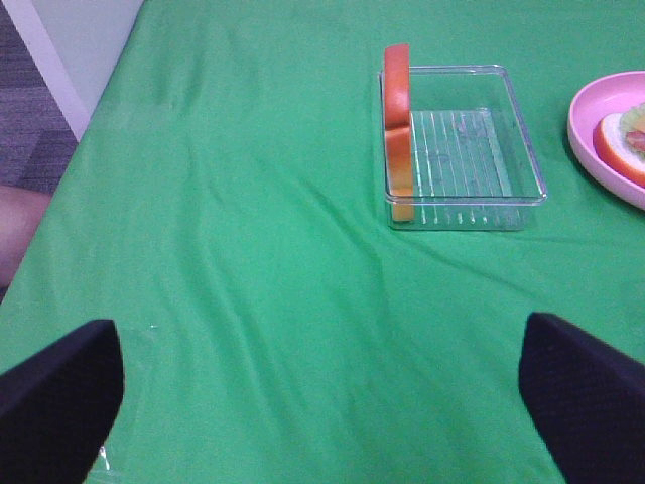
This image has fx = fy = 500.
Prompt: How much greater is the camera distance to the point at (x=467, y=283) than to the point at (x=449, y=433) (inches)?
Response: 2.9

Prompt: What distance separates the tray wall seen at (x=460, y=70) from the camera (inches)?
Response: 21.1

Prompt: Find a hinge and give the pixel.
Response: Not in view

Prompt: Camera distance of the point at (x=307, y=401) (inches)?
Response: 14.1

